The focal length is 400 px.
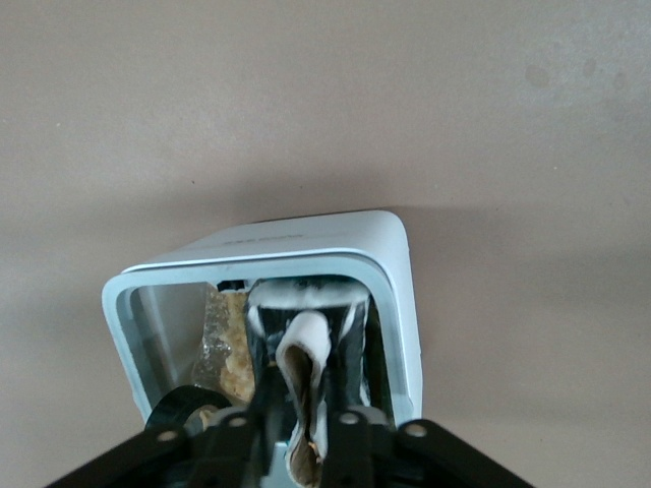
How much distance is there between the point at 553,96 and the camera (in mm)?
224

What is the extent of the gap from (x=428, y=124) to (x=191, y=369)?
0.203 metres

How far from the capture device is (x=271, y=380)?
14.6 cm

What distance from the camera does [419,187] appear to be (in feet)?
0.846

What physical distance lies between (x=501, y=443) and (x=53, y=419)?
44.6 cm

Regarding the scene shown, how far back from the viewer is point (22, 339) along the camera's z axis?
1.297 ft

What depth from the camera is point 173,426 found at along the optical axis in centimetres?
11.3

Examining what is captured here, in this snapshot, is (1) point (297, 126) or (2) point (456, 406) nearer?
(1) point (297, 126)

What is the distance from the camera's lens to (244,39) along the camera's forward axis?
0.259 metres

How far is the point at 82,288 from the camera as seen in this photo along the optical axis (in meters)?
0.357

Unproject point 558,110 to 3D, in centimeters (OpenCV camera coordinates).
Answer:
(13.3, -7.8, 22.5)

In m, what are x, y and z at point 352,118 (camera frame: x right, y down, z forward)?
(0.016, -0.083, 0.256)

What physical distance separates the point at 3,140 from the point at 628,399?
52.2 cm

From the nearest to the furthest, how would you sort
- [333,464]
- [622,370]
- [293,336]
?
[333,464]
[293,336]
[622,370]

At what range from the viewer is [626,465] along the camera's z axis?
0.279 m

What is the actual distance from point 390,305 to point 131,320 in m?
0.129

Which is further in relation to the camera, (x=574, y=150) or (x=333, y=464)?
(x=574, y=150)
